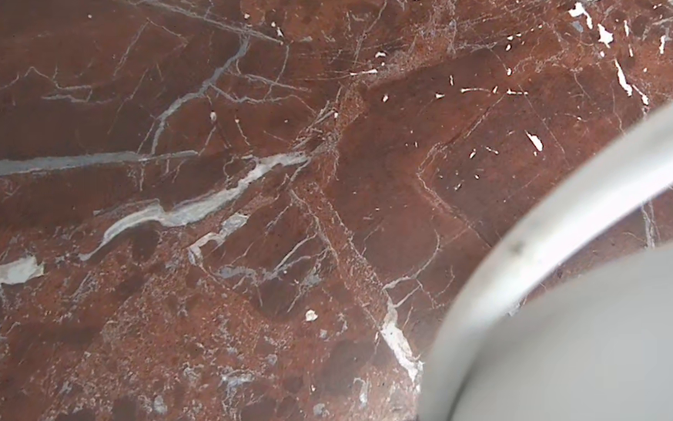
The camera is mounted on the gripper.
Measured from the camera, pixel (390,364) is 0.31 m away.
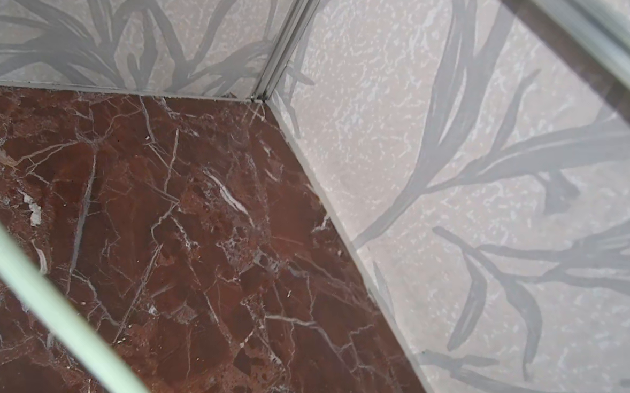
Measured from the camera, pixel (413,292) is 0.62 m away.
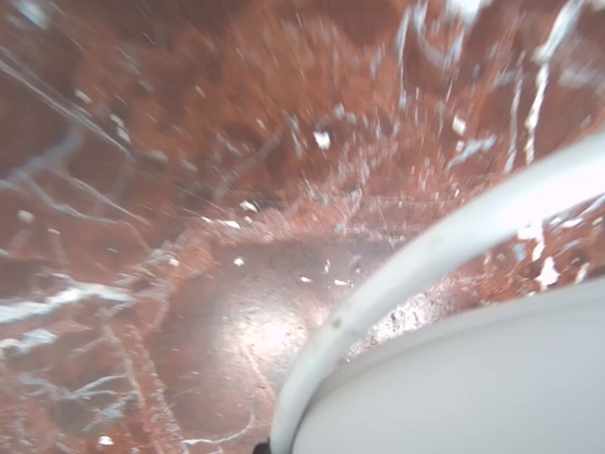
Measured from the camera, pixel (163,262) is 0.17 m away.
